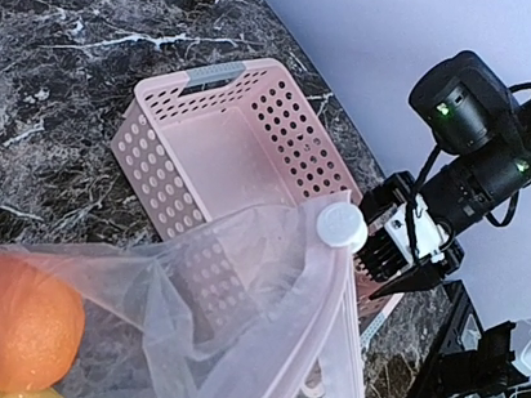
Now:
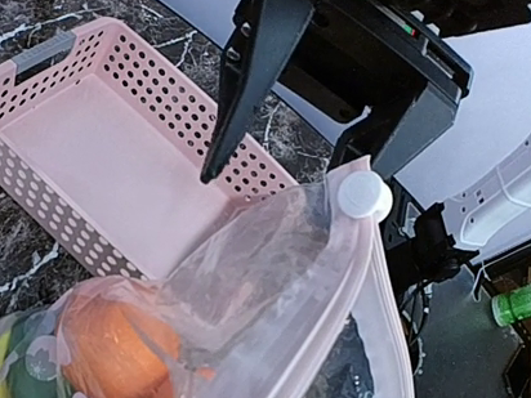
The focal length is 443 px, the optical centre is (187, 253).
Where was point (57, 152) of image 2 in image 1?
[193, 172]
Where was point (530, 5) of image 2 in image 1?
moved
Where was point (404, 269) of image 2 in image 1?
[455, 377]
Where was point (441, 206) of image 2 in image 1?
[512, 325]
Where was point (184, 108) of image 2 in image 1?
[320, 170]
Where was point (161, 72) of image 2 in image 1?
[310, 129]
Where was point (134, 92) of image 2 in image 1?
[275, 138]
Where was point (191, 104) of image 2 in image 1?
[328, 169]
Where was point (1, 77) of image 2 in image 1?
[172, 86]
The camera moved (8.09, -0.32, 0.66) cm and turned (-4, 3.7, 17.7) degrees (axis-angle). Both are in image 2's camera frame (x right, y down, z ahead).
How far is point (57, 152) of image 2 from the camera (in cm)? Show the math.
In image 1: (193, 172)
Lens distortion: too large to triangulate
Estimated depth ≈ 43.0 cm
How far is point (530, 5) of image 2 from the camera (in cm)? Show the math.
In image 1: it moved, so can't triangulate
Estimated depth ≈ 8.1 cm
